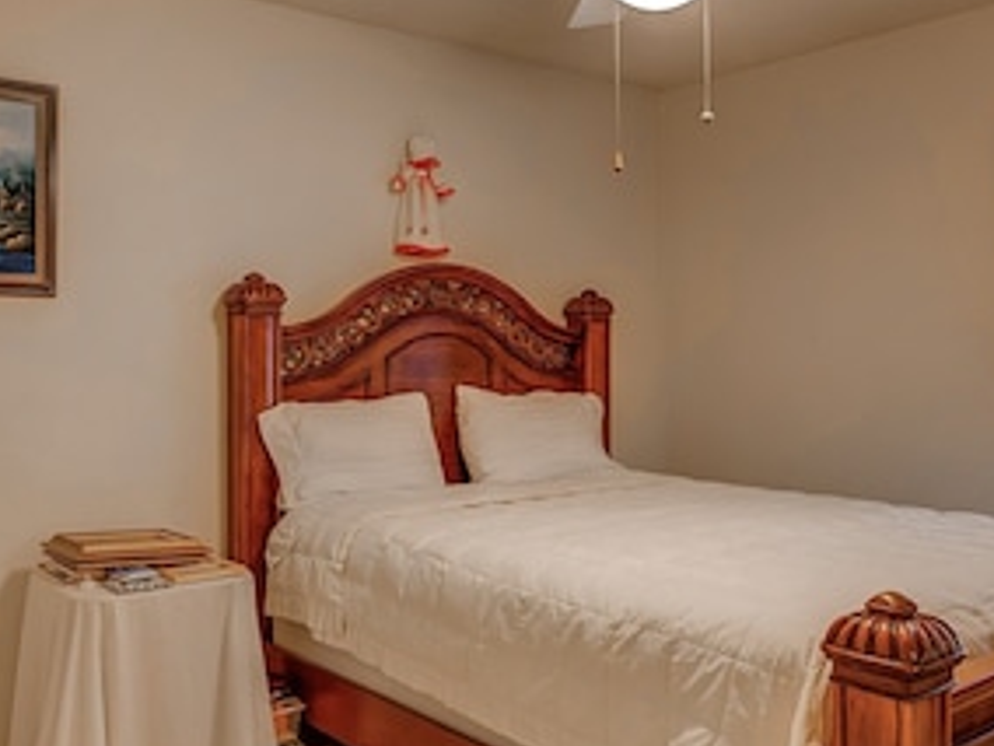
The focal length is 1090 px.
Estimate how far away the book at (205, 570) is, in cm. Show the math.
Edge pixels: (163, 574), (244, 567)
Real size: about 22.9 cm
Apparent size = sqrt((244 - 163)^2 + (574 - 567)^2) = 81 px
Depth = focal length * real size / apparent size = 1090 * 22.9 / 81 = 308.2 cm
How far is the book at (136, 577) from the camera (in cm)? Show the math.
Edge pixels: (101, 584), (171, 578)
Real size: about 18.9 cm
Apparent size = sqrt((171 - 101)^2 + (584 - 578)^2) = 70 px
Depth = focal length * real size / apparent size = 1090 * 18.9 / 70 = 294.3 cm
